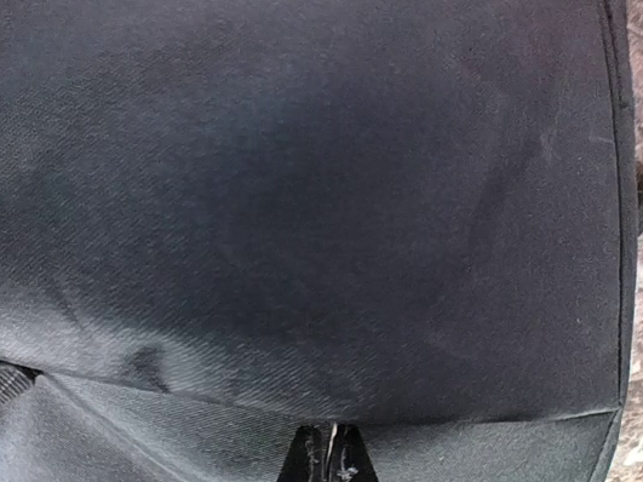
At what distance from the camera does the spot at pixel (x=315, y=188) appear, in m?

0.103 m.

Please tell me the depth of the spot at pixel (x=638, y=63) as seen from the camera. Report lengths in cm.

21.8 cm.

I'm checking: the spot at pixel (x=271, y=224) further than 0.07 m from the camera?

Yes.

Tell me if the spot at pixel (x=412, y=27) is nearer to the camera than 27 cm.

Yes.

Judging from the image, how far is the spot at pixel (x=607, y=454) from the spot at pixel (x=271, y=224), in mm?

167 mm.

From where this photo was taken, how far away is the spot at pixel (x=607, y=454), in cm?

13.1 cm.

